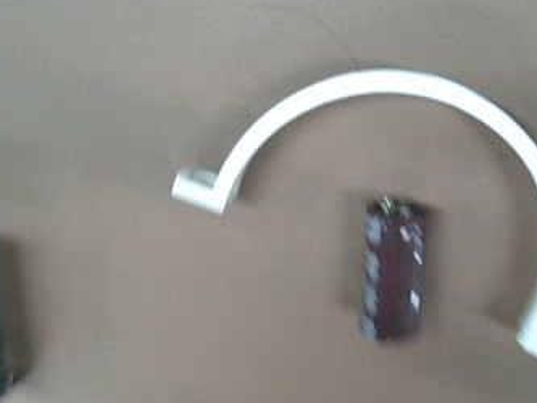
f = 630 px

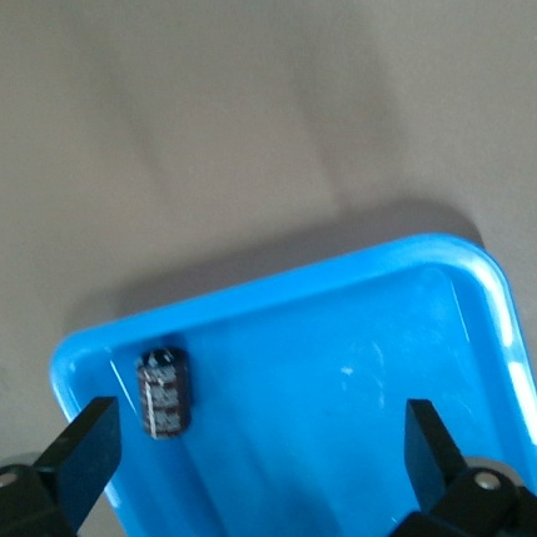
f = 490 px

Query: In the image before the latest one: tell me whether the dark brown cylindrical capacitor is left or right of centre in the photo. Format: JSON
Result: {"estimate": "right"}
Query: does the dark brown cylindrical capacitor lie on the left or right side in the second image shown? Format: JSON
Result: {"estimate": "left"}
